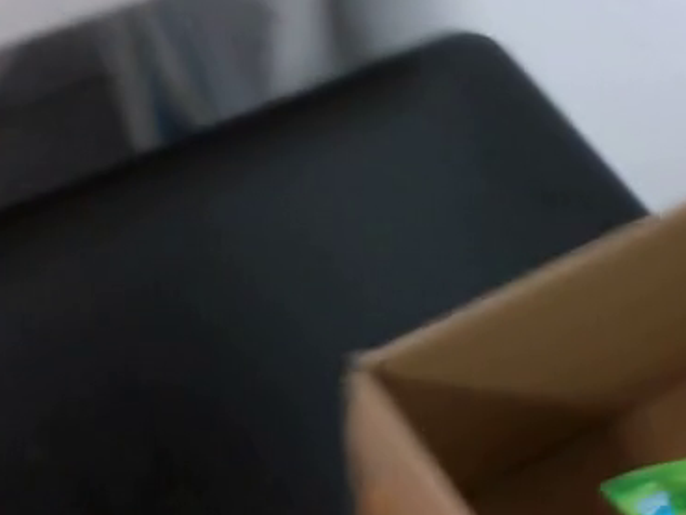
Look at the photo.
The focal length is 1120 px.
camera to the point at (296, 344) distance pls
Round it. 54 cm.
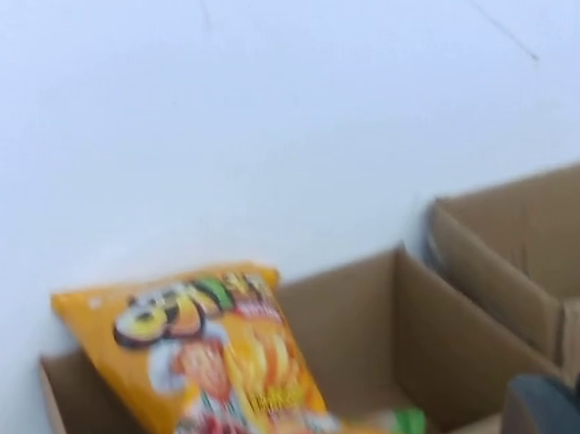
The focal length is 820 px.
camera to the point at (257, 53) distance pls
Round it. 57 cm.
